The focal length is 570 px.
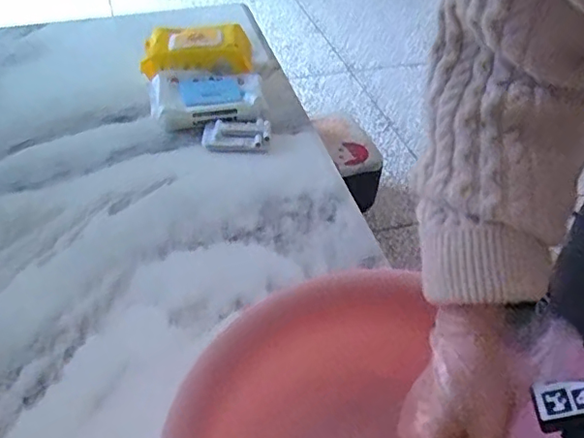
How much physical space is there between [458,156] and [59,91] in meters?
0.944

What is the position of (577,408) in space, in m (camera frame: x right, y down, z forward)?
(0.177, 0.118, 0.360)

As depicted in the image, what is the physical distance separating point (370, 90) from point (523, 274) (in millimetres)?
1756

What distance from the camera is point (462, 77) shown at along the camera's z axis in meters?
0.404

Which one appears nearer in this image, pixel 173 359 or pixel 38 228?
pixel 173 359

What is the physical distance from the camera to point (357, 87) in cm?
207.8

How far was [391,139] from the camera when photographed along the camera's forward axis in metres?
1.857

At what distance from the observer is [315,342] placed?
21.46 inches

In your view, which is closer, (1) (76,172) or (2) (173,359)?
(2) (173,359)

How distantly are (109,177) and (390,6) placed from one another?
2.277 m

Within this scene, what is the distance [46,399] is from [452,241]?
43.9 centimetres

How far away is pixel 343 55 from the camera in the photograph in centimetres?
223.0

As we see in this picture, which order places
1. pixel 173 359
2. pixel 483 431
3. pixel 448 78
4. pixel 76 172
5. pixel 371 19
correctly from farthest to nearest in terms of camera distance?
pixel 371 19 → pixel 76 172 → pixel 173 359 → pixel 448 78 → pixel 483 431

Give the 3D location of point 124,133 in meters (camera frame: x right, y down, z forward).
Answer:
(-0.273, -0.140, 0.912)

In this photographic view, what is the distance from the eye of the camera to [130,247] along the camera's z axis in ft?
2.414

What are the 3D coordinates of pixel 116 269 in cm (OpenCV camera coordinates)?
(-22.2, 6.4, 70.8)

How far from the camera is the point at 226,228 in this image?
2.550 feet

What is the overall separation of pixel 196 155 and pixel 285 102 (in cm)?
19.1

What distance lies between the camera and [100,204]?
79.0 cm

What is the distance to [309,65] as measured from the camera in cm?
215.5

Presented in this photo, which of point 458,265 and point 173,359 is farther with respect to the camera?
point 173,359

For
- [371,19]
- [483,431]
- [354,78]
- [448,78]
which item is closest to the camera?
[483,431]

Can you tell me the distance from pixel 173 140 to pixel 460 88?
59.1 centimetres
